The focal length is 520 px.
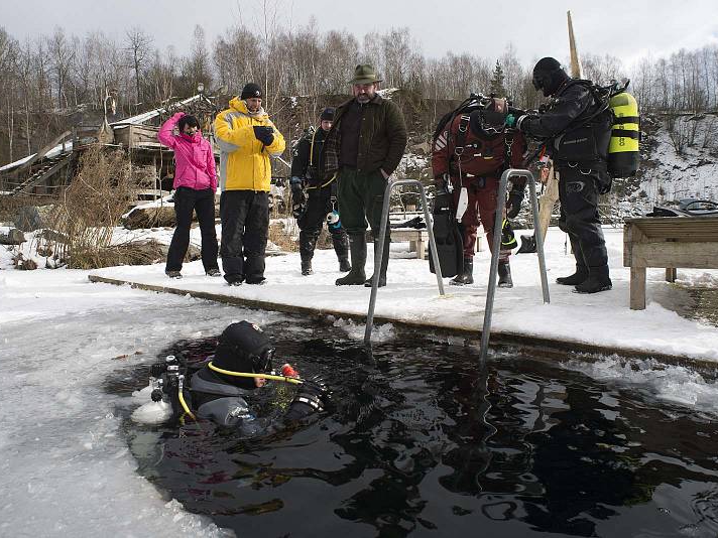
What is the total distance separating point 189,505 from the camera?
1.50 metres

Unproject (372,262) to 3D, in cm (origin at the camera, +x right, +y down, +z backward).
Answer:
(20, -9, -740)

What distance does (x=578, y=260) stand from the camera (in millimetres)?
4638

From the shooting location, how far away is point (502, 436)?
1.88 meters

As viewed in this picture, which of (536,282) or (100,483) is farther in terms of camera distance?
(536,282)

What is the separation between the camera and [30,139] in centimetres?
4211

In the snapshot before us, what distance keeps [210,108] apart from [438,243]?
22.5 metres

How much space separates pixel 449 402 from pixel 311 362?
3.15ft

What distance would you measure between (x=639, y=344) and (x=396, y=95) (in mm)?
45897

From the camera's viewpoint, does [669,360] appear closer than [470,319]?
Yes

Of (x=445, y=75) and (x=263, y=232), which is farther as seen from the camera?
(x=445, y=75)

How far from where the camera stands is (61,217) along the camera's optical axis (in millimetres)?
8701

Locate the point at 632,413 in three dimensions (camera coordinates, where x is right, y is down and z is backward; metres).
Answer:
(1.11, 0.58, -2.06)

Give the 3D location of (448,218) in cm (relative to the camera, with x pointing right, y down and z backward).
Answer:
(79, -45, -455)

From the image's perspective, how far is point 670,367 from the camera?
8.05 feet

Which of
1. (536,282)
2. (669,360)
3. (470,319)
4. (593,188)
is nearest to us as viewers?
(669,360)

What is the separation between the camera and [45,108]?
46750 mm

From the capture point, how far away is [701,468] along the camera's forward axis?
5.28 ft

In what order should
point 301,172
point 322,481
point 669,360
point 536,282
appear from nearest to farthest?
point 322,481, point 669,360, point 536,282, point 301,172

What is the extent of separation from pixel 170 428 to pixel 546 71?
389cm

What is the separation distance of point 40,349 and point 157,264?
5.46 metres

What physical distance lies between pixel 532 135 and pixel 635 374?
240cm

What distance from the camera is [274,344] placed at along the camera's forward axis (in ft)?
11.1
